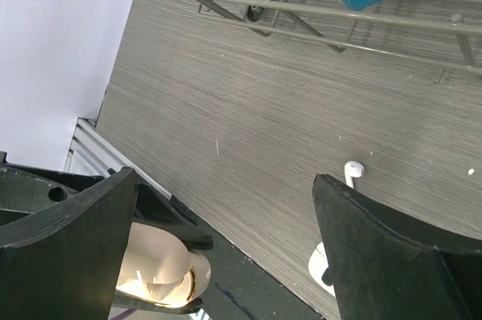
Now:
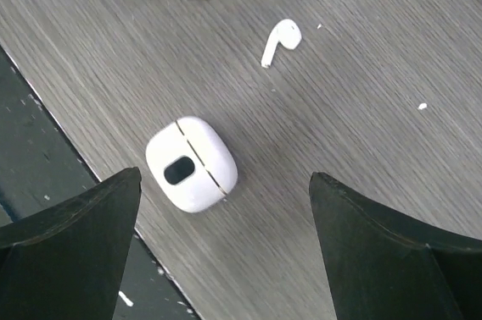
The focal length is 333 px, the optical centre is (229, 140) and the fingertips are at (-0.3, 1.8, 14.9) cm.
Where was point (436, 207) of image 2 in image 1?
out of view
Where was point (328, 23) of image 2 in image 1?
[375, 148]
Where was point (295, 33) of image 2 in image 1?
[356, 167]
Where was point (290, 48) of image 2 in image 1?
[358, 177]
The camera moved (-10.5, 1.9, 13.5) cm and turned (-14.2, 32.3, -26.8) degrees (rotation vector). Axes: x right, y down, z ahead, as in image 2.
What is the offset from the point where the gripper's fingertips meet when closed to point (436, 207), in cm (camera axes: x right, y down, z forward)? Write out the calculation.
Same point in image 1: out of view, so can't triangulate
Depth by eye ≈ 19.8 cm
Right of the camera ≈ 12.5 cm
Down from the camera ≈ 4.0 cm
Offset = (right, down, depth) - fingertips = (12.5, 4.0, 19.8) - (-0.3, 1.8, 14.9) = (12.8, 2.2, 4.9) cm
Is that point where the fingertips would close? no
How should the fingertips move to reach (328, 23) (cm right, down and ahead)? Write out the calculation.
Same point in image 1: (375, 148)
Lens distortion: small
Without the rotation = (375, 148) rotated by (14.2, -32.3, 26.8) degrees = (186, 86)
Shift in x = 186 - 328 = -142 px
Pixels from centre = 186 - 229 = -43 px
Depth = (focal length * move right - pixels from centre * move ahead) / shift = (333 * (-10.5) - (-43) * 13.5) / (-142) = (-3496.5 - (-580.5)) / (-142) = -2916 / (-142) = 20.5 cm
Right of the camera = (x - centre x) * depth / focal length = (328 - 229) * 20.5 / 333 = 6.1 cm
Down from the camera = (y - centre y) * depth / focal length = (23 - 140) * 20.5 / 333 = -7.2 cm
Offset = (right, down, depth) - fingertips = (6.1, -7.2, 20.5) - (-0.3, 1.8, 14.9) = (6.4, -9.0, 5.6) cm
Is that point where the fingertips would close? no
